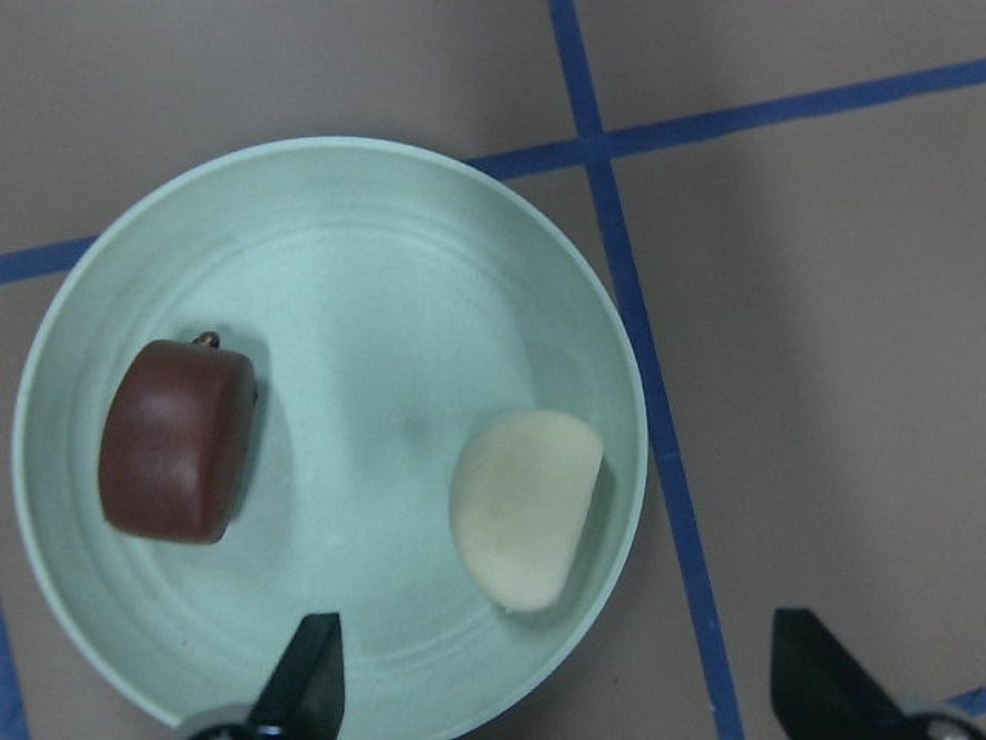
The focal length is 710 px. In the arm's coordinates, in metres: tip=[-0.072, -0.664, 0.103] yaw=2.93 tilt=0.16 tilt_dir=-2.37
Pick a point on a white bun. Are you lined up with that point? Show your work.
White bun: pixel (527, 506)
Where the gripper would land: (521, 567)
Error right in the image ≈ 0.001 m
Error up in the image ≈ 0.019 m
Image right, in the arm's axes = (cos(yaw), sin(yaw)) = (cos(2.93), sin(2.93)) = (-0.978, 0.210)
Image up, in the arm's axes = (-sin(yaw), cos(yaw)) = (-0.210, -0.978)
Move = error right · image right + error up · image up = 0.001 · (-0.978, 0.210) + 0.019 · (-0.210, -0.978) = (-0.005, -0.018) m
New position = tip + move = (-0.072, -0.664) + (-0.005, -0.018) = (-0.077, -0.682) m
Distance to move = √((-0.005)² + (-0.018)²) = 0.019 m
Lined up (within 0.02 m)? 0.019 < 0.02, so yes
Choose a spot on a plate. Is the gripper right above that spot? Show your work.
Plate: pixel (385, 293)
Where the gripper would land: (521, 567)
Error right in the image ≈ -0.044 m
Error up in the image ≈ 0.089 m
Image right, in the arm's axes = (cos(yaw), sin(yaw)) = (cos(2.93), sin(2.93)) = (-0.978, 0.210)
Image up, in the arm's axes = (-sin(yaw), cos(yaw)) = (-0.210, -0.978)
Move = error right · image right + error up · image up = -0.044 · (-0.978, 0.210) + 0.089 · (-0.210, -0.978) = (0.024, -0.096) m
New position = tip + move = (-0.072, -0.664) + (0.024, -0.096) = (-0.048, -0.760) m
Distance to move = √(0.024² + (-0.096)²) = 0.099 m
Lined up (within 0.02 m)? 0.099 ≥ 0.02, so no
